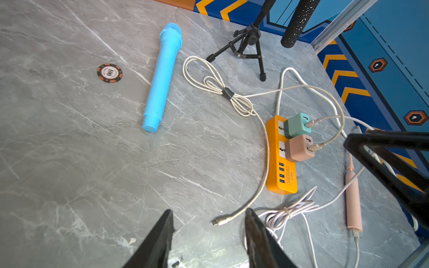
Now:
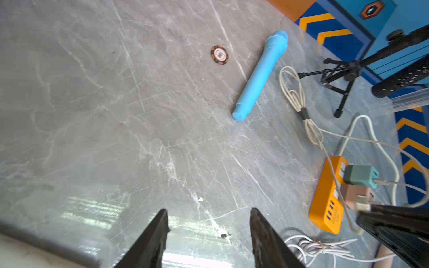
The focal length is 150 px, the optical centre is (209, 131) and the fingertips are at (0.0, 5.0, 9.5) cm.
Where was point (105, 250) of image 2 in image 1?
out of view
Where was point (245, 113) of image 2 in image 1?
[155, 121]
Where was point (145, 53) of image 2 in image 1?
[1, 110]
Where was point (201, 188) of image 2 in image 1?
[129, 227]
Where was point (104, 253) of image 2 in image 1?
out of view
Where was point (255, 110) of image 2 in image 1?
[173, 111]
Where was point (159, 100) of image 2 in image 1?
[38, 155]
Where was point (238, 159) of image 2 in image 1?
[168, 172]
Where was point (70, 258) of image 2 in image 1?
out of view
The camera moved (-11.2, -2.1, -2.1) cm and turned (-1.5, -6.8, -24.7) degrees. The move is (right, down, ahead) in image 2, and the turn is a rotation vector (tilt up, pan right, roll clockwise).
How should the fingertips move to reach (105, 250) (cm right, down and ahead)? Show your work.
In image 1: out of view, so can't triangulate
Estimated depth ≈ 18.5 cm
Right of the camera ≈ -12.8 cm
Down from the camera ≈ 13.8 cm
From the fingertips = (right, down, depth) − fingertips = (-12.8, 13.8, 18.5) − (0.0, 5.0, 9.5) = (-12.8, 8.8, 9.0) cm
Would the fingertips close on that exact spot? no
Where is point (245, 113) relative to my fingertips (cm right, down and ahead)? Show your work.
In image 1: (155, 121)
Lens distortion: small
With the camera's turn undone = (155, 121) rotated by (1.5, 6.8, 24.7) degrees = (183, 100)
Disparity in x = 183 − 245 = -62 px
Pixels from centre = 183 − 209 = -26 px
Depth = (focal length × move right − pixels from centre × move ahead) ÷ disparity = (150 × (-11.2) − (-26) × (-2.1)) ÷ (-62) = (-1680 − 54.6) ÷ (-62) = -1734.6 ÷ (-62) = 28.0 cm
Right of the camera = (x − centre x) × depth ÷ focal length = (245 − 209) × 28.0 ÷ 150 = 6.7 cm
Down from the camera = (y − centre y) × depth ÷ focal length = (113 − 131) × 28.0 ÷ 150 = -3.4 cm
From the fingertips = (right, down, depth) − fingertips = (6.7, -3.4, 28.0) − (0.0, 5.0, 9.5) = (6.7, -8.4, 18.5) cm
Would the fingertips close on that exact spot? no
